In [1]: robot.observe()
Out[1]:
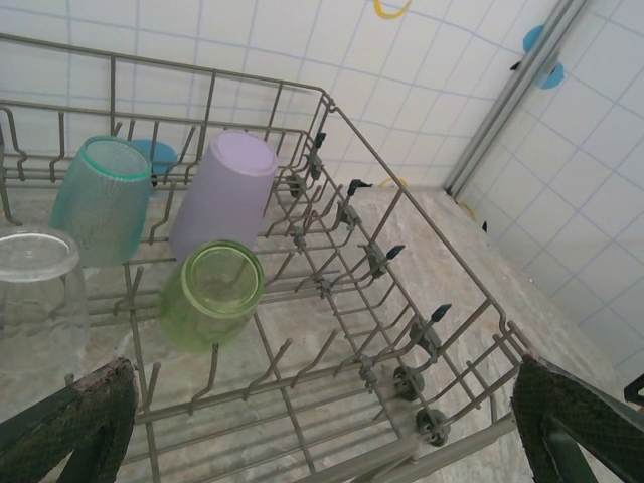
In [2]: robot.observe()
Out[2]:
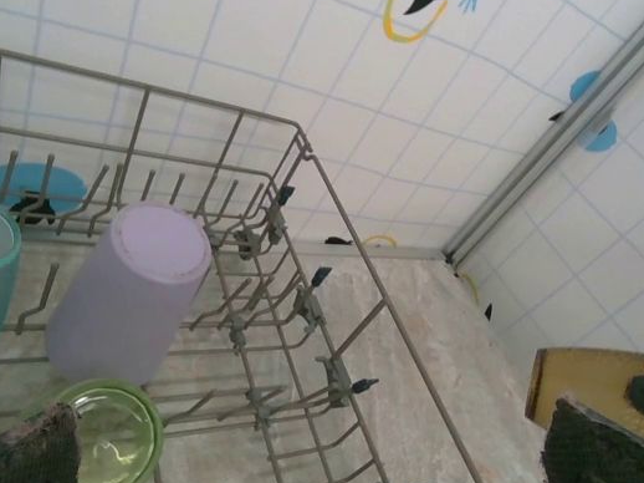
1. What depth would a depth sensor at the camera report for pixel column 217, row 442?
39.1 cm
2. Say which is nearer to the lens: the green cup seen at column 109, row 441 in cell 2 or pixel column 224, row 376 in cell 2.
The green cup seen at column 109, row 441 in cell 2
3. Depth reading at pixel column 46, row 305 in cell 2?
40.3 cm
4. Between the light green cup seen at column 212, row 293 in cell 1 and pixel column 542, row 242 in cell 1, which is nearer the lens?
The light green cup seen at column 212, row 293 in cell 1
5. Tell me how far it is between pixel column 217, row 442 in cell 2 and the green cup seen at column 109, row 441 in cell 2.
16.2 cm
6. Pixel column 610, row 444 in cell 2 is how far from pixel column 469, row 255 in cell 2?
78.3 cm
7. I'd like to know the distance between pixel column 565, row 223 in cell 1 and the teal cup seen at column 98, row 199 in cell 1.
72.2 cm
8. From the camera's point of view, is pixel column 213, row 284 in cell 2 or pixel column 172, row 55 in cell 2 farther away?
Pixel column 213, row 284 in cell 2
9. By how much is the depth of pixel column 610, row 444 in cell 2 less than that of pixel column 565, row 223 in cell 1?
62.0 cm
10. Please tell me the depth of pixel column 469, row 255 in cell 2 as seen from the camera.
83.2 cm
